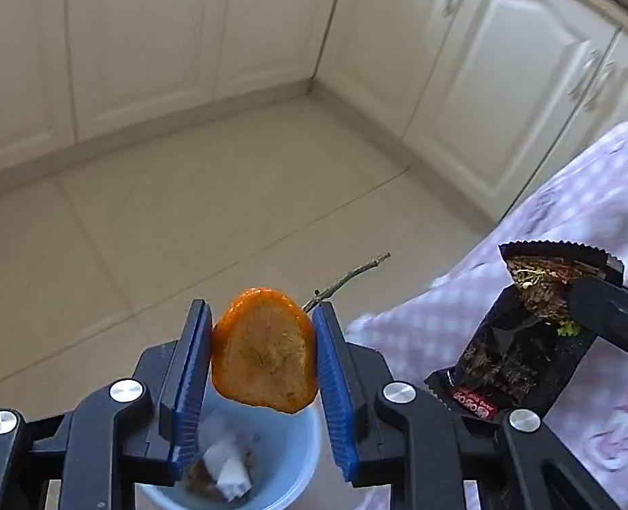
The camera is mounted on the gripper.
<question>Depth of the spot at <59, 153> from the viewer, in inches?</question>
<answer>35.4 in.</answer>
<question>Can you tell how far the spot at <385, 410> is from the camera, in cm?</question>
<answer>7.9 cm.</answer>
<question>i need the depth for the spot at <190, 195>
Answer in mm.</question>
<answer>1029 mm.</answer>
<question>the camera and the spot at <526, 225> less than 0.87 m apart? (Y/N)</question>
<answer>Y.</answer>
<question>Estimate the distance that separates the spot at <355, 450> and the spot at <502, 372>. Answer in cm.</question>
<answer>10.6 cm.</answer>
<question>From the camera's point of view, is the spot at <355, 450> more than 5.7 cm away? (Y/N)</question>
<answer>Y.</answer>
